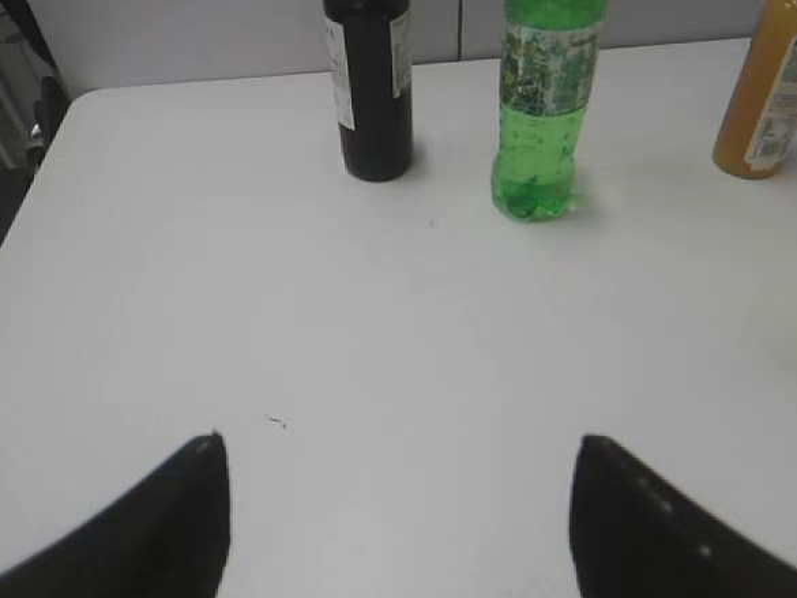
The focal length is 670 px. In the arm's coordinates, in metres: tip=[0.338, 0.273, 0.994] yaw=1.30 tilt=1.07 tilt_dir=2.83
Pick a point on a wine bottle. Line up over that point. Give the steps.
Wine bottle: pixel (371, 96)
Going straight down, the gripper lands: below the picture
Gap right in the picture ~ -0.004 m
Gap up in the picture ~ 0.362 m
Picture right, in the arm's axes = (cos(yaw), sin(yaw)) = (cos(1.30), sin(1.30)) = (0.267, 0.964)
Picture up, in the arm's axes = (-sin(yaw), cos(yaw)) = (-0.964, 0.267)
Move = gap right * picture right + gap up * picture up = -0.004 * (0.267, 0.964) + 0.362 * (-0.964, 0.267) = (-0.350, 0.093) m
Goal = tip + move = (0.338, 0.273) + (-0.350, 0.093) = (-0.012, 0.366) m
Length of the move = sqrt((-0.350)**2 + 0.093**2) = 0.362 m
Lined up to begin with (within 0.02 m)? 0.362 >= 0.02, so no
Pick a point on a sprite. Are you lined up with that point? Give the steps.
Sprite: pixel (541, 115)
Going straight down, the gripper lands: below the picture
Gap right in the picture ~ 0.101 m
Gap up in the picture ~ 0.309 m
Picture right, in the arm's axes = (cos(yaw), sin(yaw)) = (cos(1.30), sin(1.30)) = (0.267, 0.964)
Picture up, in the arm's axes = (-sin(yaw), cos(yaw)) = (-0.964, 0.267)
Move = gap right * picture right + gap up * picture up = 0.101 * (0.267, 0.964) + 0.309 * (-0.964, 0.267) = (-0.271, 0.180) m
Goal = tip + move = (0.338, 0.273) + (-0.271, 0.180) = (0.067, 0.453) m
Length of the move = sqrt((-0.271)**2 + 0.180**2) = 0.325 m
Lined up (within 0.02 m)? 0.325 >= 0.02, so no
